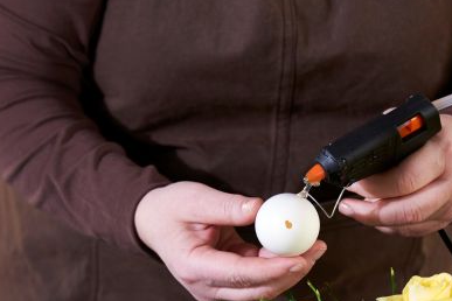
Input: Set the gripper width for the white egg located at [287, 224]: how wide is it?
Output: 1.6 inches
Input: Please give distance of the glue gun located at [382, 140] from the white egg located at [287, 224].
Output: 4.2 inches
